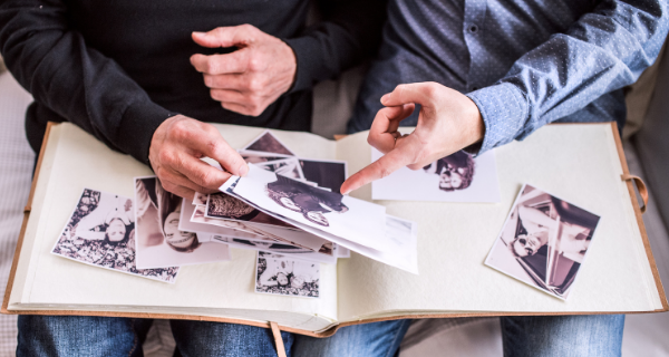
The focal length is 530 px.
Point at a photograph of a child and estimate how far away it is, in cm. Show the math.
Position in the image: (443, 180)
Endpoints: (371, 185), (496, 176)
Size in pixels = sqrt((496 - 371)**2 + (185 - 176)**2) = 125 px
Actual size ~ 14.7 cm
Distance = focal length * actual size / size in pixels = 530 * 14.7 / 125 = 62.3 cm
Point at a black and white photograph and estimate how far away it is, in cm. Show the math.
Position in the image: (311, 208)
Endpoints: (228, 180), (384, 231)
Size in pixels = sqrt((384 - 228)**2 + (231 - 180)**2) = 164 px
Actual size ~ 16.3 cm
Distance = focal length * actual size / size in pixels = 530 * 16.3 / 164 = 52.7 cm
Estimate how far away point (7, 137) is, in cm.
83.5
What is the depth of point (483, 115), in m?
0.545
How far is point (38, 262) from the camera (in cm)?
55.8
